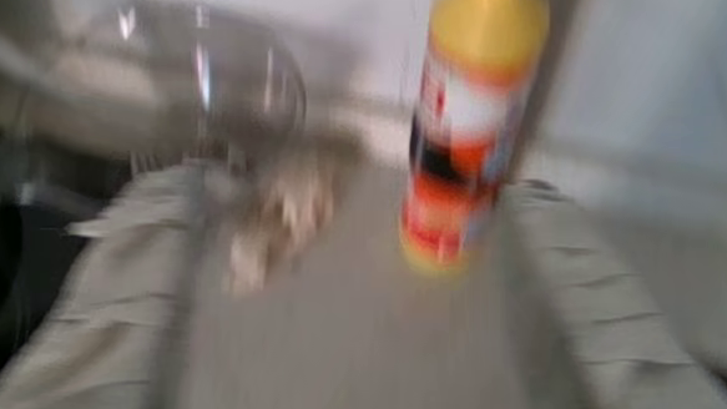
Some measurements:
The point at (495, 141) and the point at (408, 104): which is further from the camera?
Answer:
point at (408, 104)
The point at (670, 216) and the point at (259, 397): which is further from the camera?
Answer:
point at (670, 216)
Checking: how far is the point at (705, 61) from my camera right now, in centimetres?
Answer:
48.1
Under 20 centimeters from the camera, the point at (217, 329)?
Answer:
no
